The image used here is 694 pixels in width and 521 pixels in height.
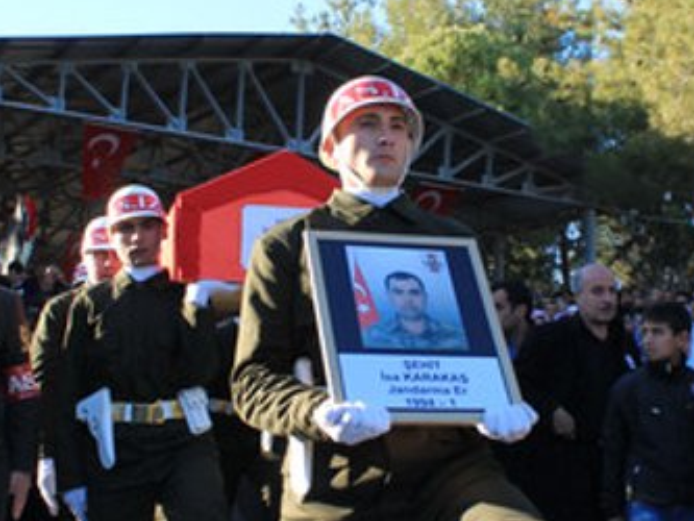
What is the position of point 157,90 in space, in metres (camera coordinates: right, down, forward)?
(-4.18, -3.74, 27.34)

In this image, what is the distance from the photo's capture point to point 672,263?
38.0m

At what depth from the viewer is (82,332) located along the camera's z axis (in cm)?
531

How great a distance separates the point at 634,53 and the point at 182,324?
20.6m

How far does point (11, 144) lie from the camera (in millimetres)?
28635

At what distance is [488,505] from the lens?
3.11 meters

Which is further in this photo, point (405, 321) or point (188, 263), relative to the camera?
point (188, 263)

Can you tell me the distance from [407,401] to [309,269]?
1.59 ft

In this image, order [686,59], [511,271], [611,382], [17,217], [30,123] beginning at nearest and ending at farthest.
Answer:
[611,382], [17,217], [686,59], [30,123], [511,271]

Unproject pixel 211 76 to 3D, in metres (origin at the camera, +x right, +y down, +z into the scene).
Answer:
(-2.89, -3.93, 26.44)

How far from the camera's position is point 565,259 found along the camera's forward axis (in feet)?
135

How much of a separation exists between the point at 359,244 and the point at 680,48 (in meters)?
20.2

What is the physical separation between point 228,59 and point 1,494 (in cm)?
1974

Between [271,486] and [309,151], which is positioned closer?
[271,486]

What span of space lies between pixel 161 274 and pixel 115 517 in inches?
43.1

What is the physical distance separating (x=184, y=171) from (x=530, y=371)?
24406 millimetres

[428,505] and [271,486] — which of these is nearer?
[428,505]

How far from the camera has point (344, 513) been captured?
3233 mm

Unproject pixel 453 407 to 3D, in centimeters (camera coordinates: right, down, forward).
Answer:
(27, 38, 319)

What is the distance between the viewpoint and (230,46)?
23.5 metres

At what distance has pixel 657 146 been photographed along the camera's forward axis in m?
26.0

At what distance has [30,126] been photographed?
27.6 meters

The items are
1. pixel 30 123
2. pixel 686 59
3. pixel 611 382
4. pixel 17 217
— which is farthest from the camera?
pixel 30 123
